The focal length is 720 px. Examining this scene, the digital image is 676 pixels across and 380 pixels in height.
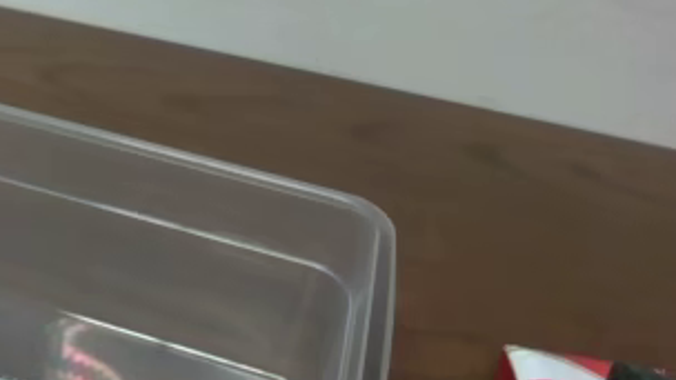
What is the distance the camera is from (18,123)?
296 millimetres

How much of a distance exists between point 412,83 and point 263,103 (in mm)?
136

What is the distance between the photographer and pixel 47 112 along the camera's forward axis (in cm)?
47.4

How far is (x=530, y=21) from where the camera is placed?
0.578m

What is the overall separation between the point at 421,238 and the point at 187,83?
8.86 inches

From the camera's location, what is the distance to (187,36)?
601 mm

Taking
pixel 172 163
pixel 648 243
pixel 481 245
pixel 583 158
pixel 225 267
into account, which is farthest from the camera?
pixel 583 158

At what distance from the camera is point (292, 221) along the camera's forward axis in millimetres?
304

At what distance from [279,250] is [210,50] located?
33.9 cm

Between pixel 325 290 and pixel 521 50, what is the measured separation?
1.166 ft

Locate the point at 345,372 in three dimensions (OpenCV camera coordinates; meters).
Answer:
(0.001, 0.054, 0.221)

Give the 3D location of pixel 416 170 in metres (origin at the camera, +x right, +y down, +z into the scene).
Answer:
(0.053, -0.015, 0.517)

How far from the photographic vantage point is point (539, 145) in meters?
0.587

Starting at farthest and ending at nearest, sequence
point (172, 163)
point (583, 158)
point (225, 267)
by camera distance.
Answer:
point (583, 158) > point (225, 267) > point (172, 163)

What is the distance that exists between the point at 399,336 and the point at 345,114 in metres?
0.231

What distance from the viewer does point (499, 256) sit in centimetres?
45.1

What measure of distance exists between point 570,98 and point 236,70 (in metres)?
0.272

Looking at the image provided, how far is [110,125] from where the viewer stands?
1.563 feet

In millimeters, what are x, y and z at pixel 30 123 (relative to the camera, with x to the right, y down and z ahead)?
(-133, -29, 295)

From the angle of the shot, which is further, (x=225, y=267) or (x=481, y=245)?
(x=481, y=245)

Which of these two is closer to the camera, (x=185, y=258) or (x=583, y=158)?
(x=185, y=258)

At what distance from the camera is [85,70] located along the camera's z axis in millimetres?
534

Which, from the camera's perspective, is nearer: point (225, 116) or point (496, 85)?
point (225, 116)
